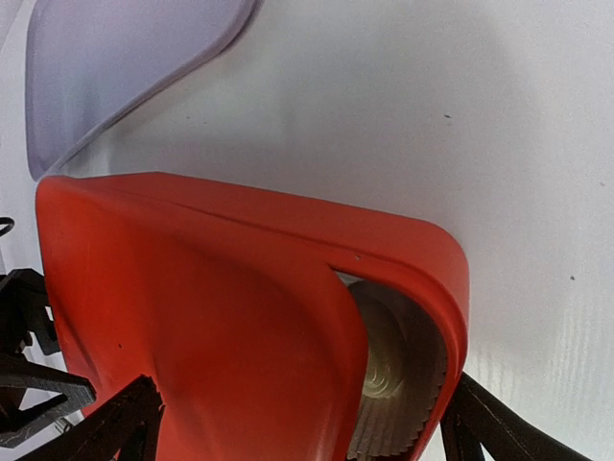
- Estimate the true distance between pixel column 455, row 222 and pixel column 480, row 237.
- About 1.0 cm
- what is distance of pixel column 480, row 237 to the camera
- About 10.2 cm
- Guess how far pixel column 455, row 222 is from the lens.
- About 10.5 cm
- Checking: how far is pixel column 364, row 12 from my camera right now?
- About 10.4 cm
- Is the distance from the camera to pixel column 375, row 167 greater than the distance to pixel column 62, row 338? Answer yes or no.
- No
